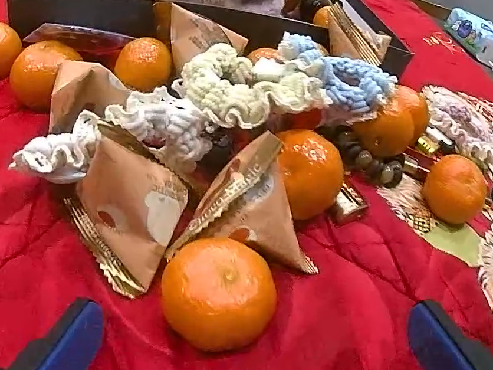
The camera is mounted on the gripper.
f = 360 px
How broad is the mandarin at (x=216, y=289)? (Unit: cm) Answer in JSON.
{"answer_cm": 3.7}
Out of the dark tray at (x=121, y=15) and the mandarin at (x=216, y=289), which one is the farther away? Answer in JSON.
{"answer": "dark tray"}
